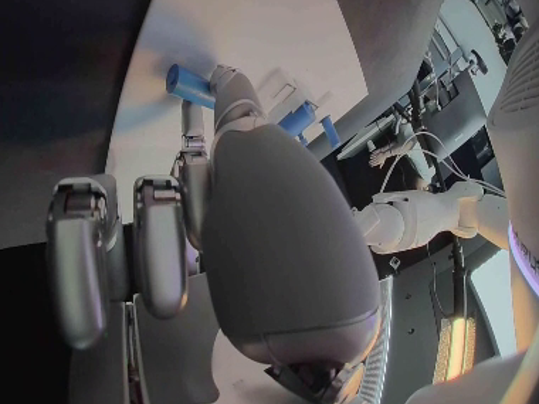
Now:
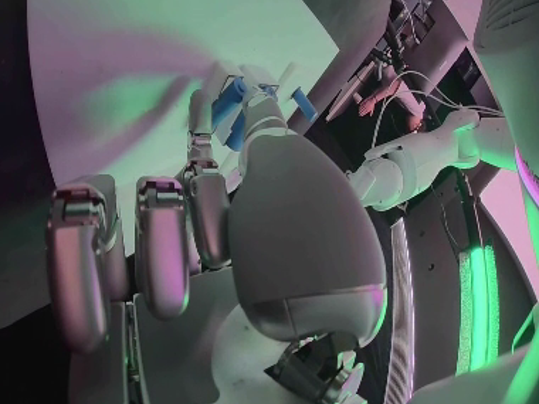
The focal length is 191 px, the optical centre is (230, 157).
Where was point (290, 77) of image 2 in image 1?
[325, 103]
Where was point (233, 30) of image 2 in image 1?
[298, 47]
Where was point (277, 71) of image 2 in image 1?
[317, 94]
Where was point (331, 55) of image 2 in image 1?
[360, 96]
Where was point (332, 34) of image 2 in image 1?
[366, 78]
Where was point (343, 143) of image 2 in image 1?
[349, 186]
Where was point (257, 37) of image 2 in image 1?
[312, 60]
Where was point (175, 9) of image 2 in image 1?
[267, 14]
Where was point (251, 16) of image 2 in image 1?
[314, 41]
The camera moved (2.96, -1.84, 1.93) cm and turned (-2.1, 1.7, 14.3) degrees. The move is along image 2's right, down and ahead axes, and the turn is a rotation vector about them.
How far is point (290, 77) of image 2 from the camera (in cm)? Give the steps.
In image 1: (325, 103)
Lens distortion: too large to triangulate
Estimated depth ~ 22.0 cm
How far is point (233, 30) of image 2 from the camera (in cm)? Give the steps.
In image 1: (298, 47)
Lens distortion: too large to triangulate
Estimated depth ~ 11.9 cm
